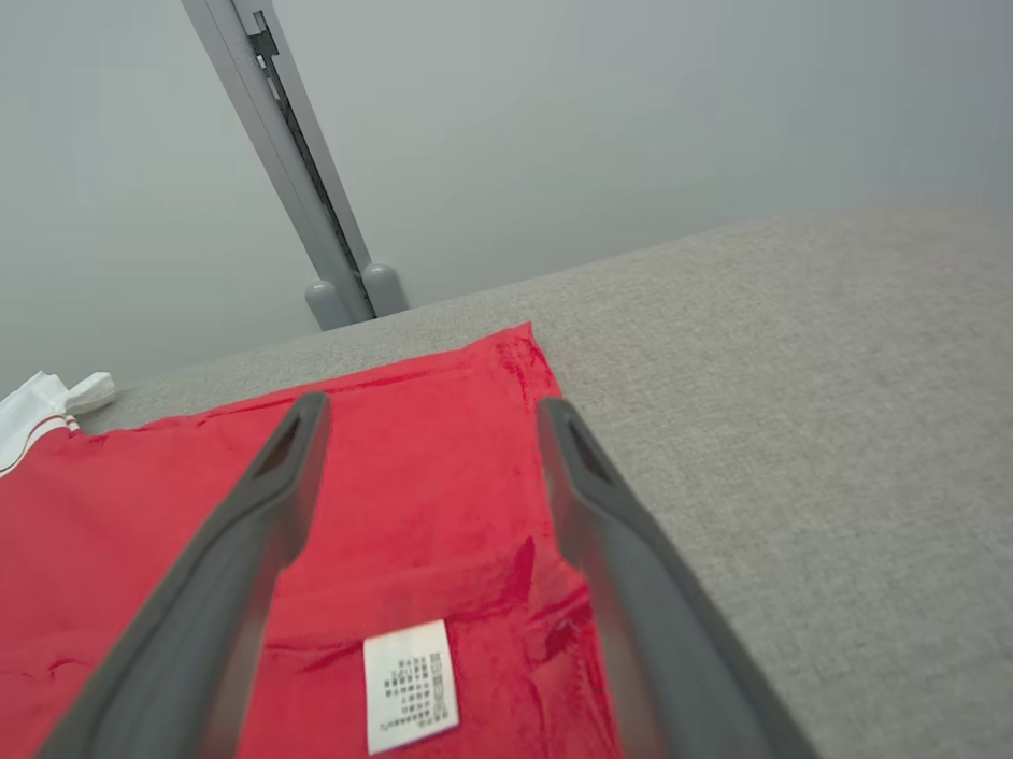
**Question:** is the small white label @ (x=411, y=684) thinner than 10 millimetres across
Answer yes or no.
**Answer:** No

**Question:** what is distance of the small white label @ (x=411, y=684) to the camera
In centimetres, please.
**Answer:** From the viewpoint of this photo, the small white label @ (x=411, y=684) is 15.1 centimetres away.

